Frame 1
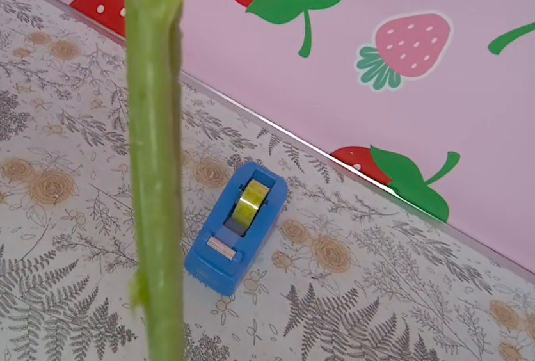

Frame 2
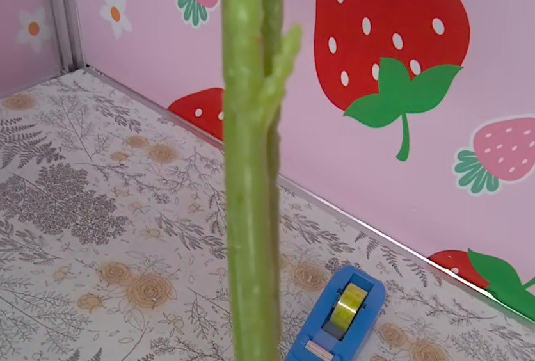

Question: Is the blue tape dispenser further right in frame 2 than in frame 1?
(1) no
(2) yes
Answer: 2

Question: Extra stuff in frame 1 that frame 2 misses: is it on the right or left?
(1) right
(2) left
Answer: 1

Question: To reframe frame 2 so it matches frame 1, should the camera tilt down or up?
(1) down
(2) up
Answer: 1

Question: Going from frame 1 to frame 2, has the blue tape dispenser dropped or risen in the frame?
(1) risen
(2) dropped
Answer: 2

